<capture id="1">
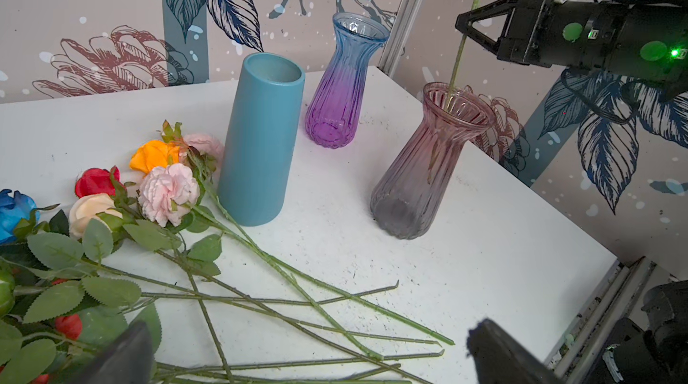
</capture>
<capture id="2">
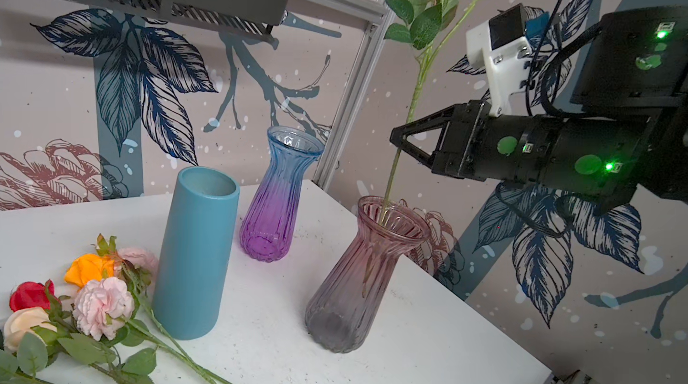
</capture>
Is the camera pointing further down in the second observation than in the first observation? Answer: No.
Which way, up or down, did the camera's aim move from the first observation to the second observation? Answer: Up.
